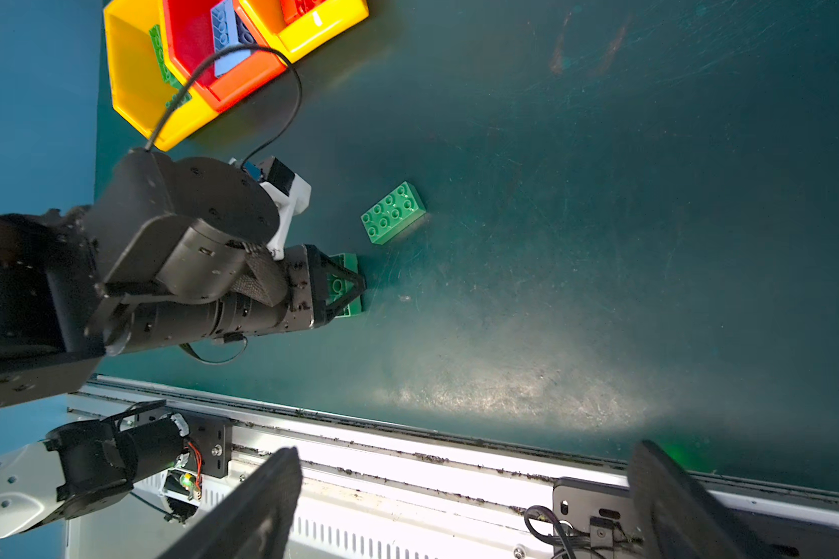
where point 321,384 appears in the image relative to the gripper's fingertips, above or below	above
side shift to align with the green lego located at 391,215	left 2.2 inches
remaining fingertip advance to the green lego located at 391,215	10.6 inches
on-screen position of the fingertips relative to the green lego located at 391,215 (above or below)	below
